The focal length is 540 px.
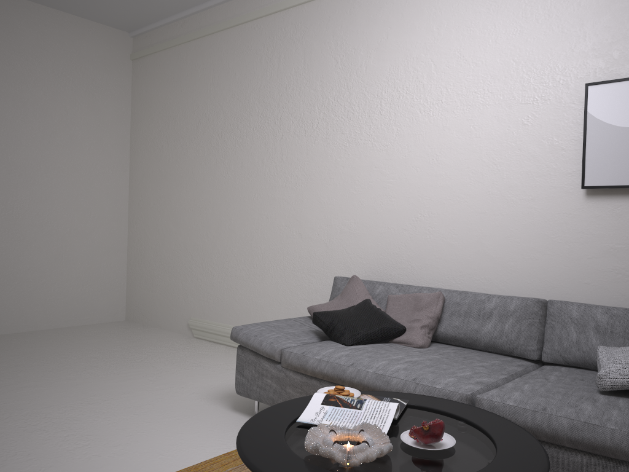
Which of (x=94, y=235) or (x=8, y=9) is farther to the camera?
(x=94, y=235)

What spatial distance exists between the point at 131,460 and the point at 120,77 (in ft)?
15.4

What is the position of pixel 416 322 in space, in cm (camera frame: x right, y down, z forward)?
(46, 49, 309)

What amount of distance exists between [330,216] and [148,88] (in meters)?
2.96

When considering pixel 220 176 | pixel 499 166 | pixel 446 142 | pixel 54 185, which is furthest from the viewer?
pixel 54 185

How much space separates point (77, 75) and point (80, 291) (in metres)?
2.25

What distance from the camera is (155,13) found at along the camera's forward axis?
5491 mm

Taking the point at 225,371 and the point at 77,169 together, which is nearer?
the point at 225,371

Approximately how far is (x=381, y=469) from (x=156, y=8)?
5199 millimetres

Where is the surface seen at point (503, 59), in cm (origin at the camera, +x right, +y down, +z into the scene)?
(103, -108, 334)

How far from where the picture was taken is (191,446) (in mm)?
2687

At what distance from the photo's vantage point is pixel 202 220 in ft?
17.2

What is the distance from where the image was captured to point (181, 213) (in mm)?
5469

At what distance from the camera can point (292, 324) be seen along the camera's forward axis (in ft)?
11.0

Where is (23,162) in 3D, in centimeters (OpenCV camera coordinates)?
(-303, -72, 527)

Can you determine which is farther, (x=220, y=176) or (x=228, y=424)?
(x=220, y=176)

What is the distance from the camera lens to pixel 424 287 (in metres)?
3.34

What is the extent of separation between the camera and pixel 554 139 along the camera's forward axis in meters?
3.14

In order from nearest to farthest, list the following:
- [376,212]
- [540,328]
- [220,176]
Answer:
[540,328]
[376,212]
[220,176]

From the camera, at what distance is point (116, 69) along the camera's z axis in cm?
596

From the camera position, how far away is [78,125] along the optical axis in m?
5.66

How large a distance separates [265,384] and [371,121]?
6.64ft

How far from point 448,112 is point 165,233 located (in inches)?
132
